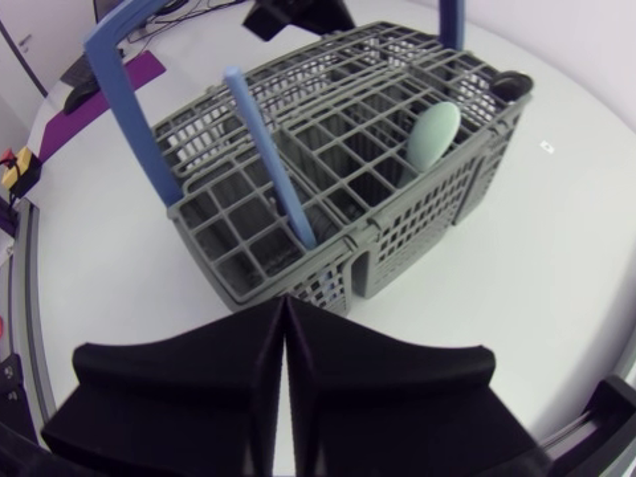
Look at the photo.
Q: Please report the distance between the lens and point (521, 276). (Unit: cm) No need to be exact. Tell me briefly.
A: 21cm or so.
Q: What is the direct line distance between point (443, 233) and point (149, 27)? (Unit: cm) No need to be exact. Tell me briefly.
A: Best guess: 113cm.
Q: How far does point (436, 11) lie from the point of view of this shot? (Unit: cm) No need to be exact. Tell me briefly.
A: Roughly 49cm from the viewpoint.
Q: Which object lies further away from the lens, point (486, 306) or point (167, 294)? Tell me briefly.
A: It's point (167, 294).
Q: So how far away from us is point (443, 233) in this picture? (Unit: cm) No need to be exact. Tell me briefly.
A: I'd estimate 22cm.
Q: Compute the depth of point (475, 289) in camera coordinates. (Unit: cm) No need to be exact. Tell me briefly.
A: 21cm.
